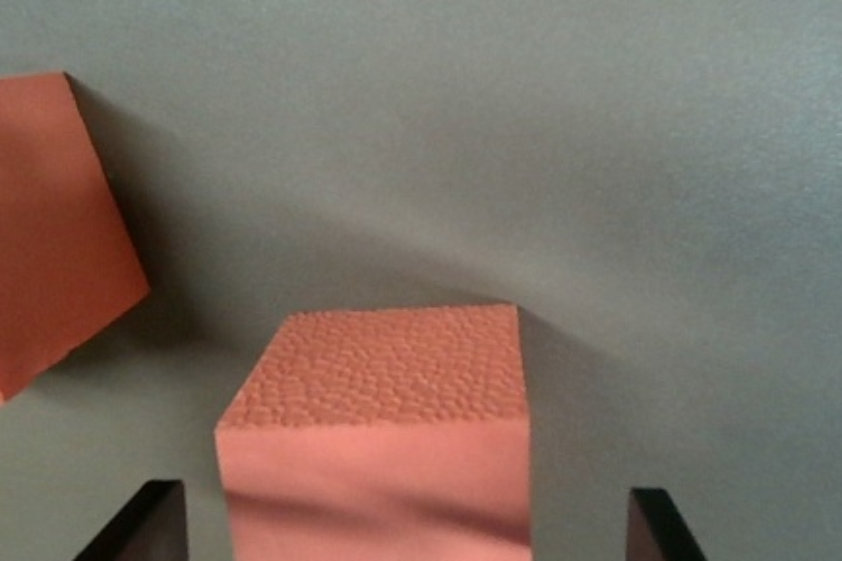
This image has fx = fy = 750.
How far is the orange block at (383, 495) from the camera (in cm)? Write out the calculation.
Actual size ≈ 5.8 cm
Opposite edges: (226, 500), (528, 492)
Size in the image = √((528 − 226)² + (500 − 492)²) = 302 px
Depth = focal length × actual size / size in the image = 750 × 5.8 / 302 = 14.4 cm
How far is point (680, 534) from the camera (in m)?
0.130
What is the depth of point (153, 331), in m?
0.201
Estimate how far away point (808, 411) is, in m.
0.199
